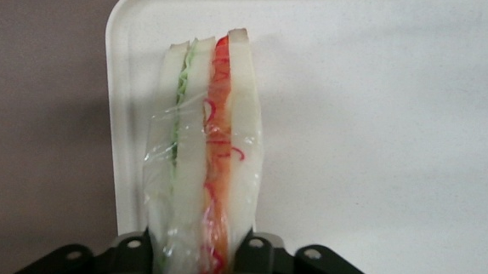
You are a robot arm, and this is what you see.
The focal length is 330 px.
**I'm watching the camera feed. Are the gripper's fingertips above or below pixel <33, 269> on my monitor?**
above

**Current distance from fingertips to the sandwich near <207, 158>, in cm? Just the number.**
5.5

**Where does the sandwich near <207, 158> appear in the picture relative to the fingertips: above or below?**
above

